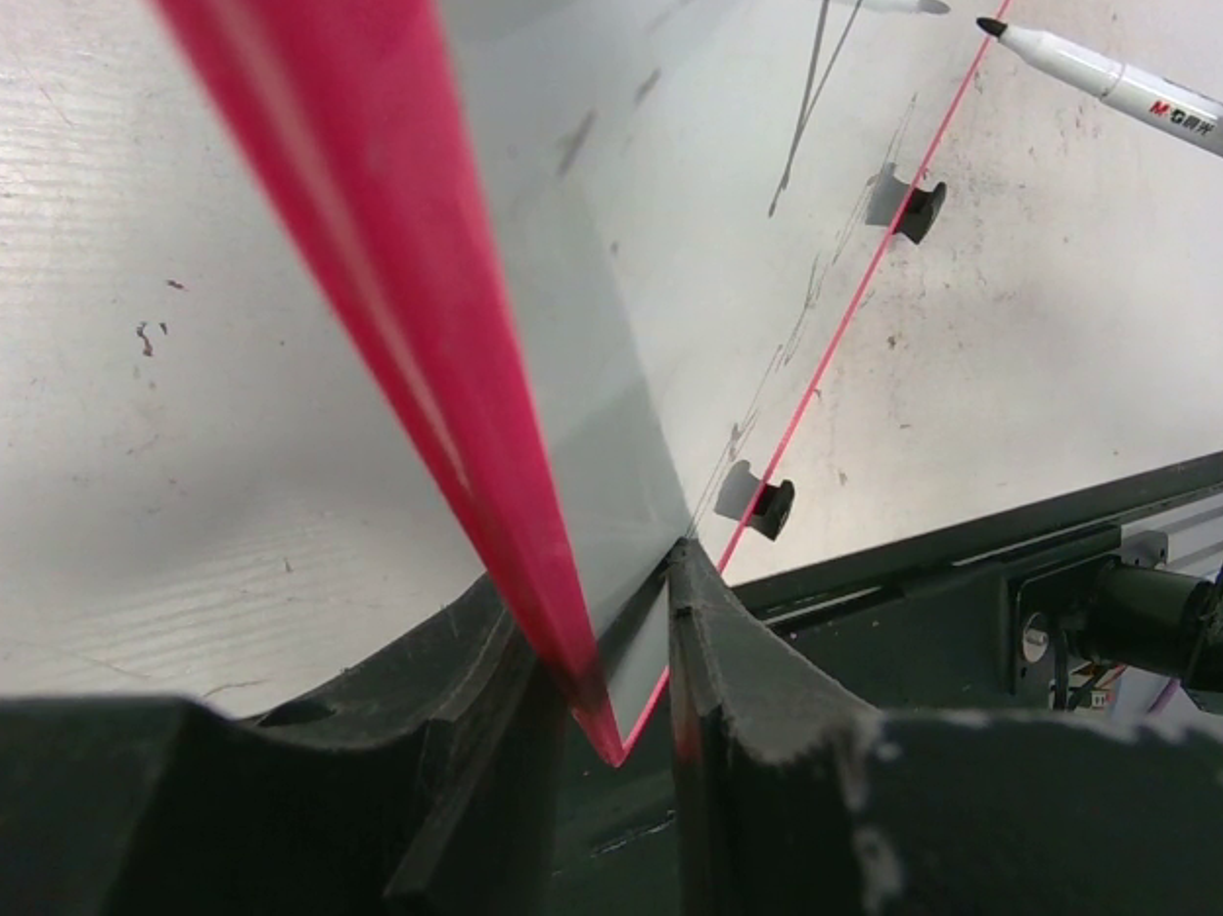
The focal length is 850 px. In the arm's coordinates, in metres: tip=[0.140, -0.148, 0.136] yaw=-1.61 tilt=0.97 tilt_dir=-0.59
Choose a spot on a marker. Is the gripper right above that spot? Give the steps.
Marker: pixel (1173, 108)
Spot straight below the gripper: (358, 474)
Gap right in the image ≈ 0.142 m
Gap up in the image ≈ 0.096 m
Image right, in the arm's axes = (cos(yaw), sin(yaw)) = (cos(-1.61), sin(-1.61)) = (-0.039, -0.999)
Image up, in the arm's axes = (-sin(yaw), cos(yaw)) = (0.999, -0.039)
Move = gap right × image right + gap up × image up = 0.142 × (-0.039, -0.999) + 0.096 × (0.999, -0.039) = (0.090, -0.146) m
Goal = tip + move = (0.140, -0.148) + (0.090, -0.146) = (0.230, -0.294) m
Distance to move = √(0.090² + (-0.146)²) = 0.172 m
Lined up (within 0.02 m)? 0.172 ≥ 0.02, so no
